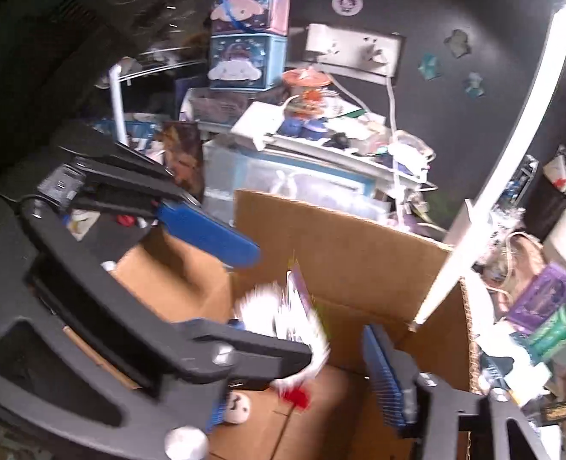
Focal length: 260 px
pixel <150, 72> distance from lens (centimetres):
31
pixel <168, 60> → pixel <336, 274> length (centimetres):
44
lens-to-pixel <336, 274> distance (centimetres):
18
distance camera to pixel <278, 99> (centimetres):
34
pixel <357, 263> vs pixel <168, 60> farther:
pixel <168, 60>
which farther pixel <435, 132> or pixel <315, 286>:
pixel <435, 132>
